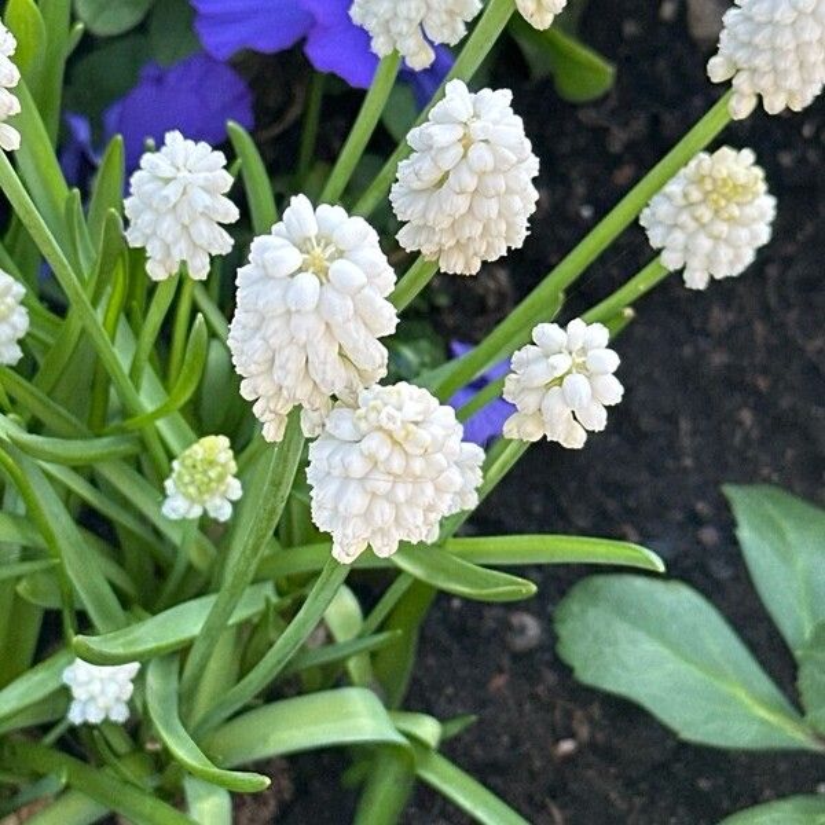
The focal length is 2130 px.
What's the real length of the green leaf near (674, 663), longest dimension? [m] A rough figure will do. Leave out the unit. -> 0.06
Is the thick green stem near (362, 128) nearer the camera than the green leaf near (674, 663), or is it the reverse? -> thick green stem
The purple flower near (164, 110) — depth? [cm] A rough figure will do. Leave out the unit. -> 42
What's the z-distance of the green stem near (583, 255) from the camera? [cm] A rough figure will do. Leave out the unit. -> 34
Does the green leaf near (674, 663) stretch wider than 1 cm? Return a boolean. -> True
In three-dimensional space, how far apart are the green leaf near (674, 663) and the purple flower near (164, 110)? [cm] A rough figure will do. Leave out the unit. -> 15
